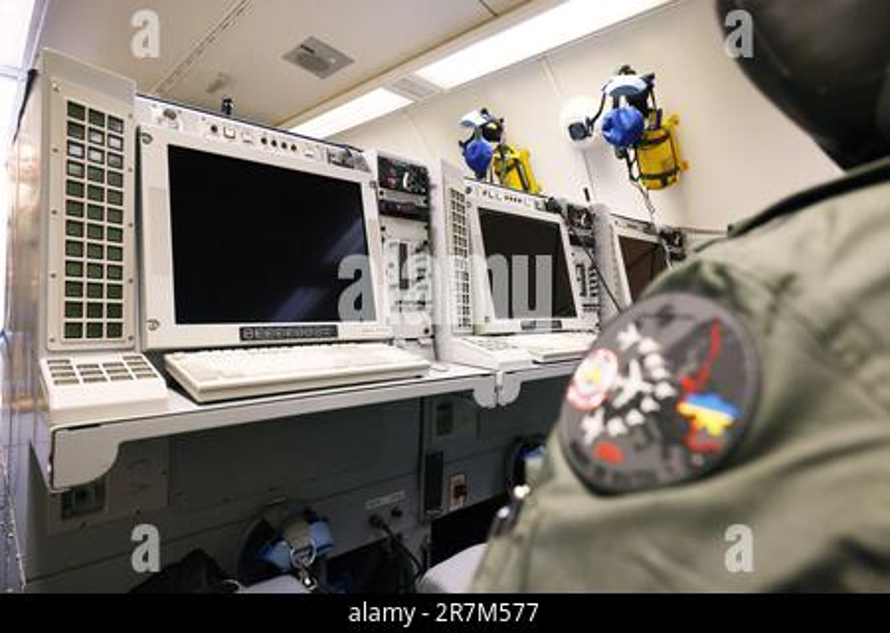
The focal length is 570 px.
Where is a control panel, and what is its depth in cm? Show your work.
Pixel: (244, 133)
Opposite edges: (137, 107), (366, 165)
Span in pixels = √((366 - 137)² + (165 - 107)²) = 236 px
Physical span ≈ 45.1 cm
Distance = focal length · physical span / span in pixels = 570 · 45.1 / 236 = 108.9 cm
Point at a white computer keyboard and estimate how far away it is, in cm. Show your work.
Pixel: (289, 368)
Opposite edges: (171, 374), (428, 361)
Span in pixels = √((428 - 171)² + (374 - 361)²) = 257 px
Physical span ≈ 38.9 cm
Distance = focal length · physical span / span in pixels = 570 · 38.9 / 257 = 86.3 cm
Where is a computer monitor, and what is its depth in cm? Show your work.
Pixel: (254, 246)
Opposite edges: (141, 210), (378, 285)
Span in pixels = √((378 - 141)² + (285 - 210)²) = 249 px
Physical span ≈ 44.9 cm
Distance = focal length · physical span / span in pixels = 570 · 44.9 / 249 = 102.8 cm
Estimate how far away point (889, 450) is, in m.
0.34
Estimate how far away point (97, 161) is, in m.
0.88
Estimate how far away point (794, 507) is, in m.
0.35
